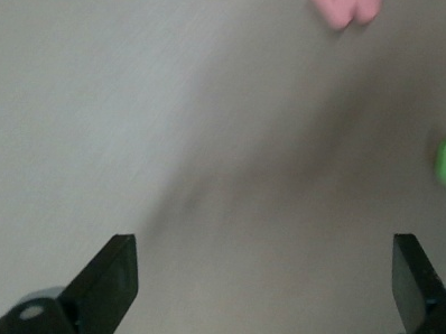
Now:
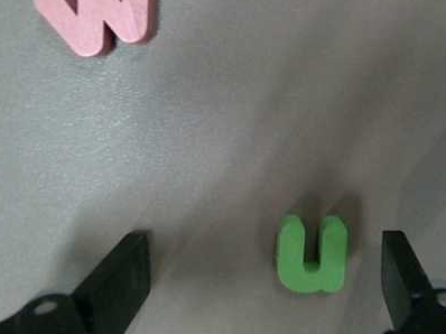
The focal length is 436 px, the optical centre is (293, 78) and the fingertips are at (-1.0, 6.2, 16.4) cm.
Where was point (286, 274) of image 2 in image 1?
[443, 176]
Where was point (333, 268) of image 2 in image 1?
out of view
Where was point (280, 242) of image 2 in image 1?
[444, 153]
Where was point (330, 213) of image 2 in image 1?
out of view
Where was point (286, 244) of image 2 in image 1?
out of view
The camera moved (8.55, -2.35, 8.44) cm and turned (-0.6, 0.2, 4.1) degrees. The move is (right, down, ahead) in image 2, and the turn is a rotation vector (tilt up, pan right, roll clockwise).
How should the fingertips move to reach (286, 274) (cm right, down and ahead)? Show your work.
Same point in image 1: (443, 176)
Lens distortion: small
With the camera's turn undone = (443, 176) rotated by (0.6, -0.2, -4.1) degrees = (447, 160)
Disparity in x = 447 - 286 = 161 px
Pixels from centre = 447 - 293 = 154 px
Depth = (focal length * move right - pixels from centre * move ahead) / disparity = (436 * 8.55 - 154 * 8.44) / 161 = (3727.8 - 1299.76) / 161 = 2428.04 / 161 = 15.1 cm
Right of the camera = (x - centre x) * depth / focal length = (286 - 293) * 15.1 / 436 = -0.2 cm
Down from the camera = (y - centre y) * depth / focal length = (274 - 78) * 15.1 / 436 = 6.8 cm
From the fingertips = (right, down, depth) - fingertips = (-0.2, 6.8, 15.1) - (-1.0, 6.2, 16.4) = (0.8, 0.6, -1.3) cm
Between the fingers? yes
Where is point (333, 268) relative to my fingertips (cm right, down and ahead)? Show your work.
Same point in image 1: out of view, so can't triangulate
Depth ≈ 14.7 cm
Right of the camera = (x - centre x) * depth / focal length = (333 - 293) * 14.7 / 436 = 1.3 cm
Down from the camera = (y - centre y) * depth / focal length = (268 - 78) * 14.7 / 436 = 6.4 cm
From the fingertips = (right, down, depth) - fingertips = (1.3, 6.4, 14.7) - (-1.0, 6.2, 16.4) = (2.3, 0.2, -1.7) cm
Between the fingers? maybe
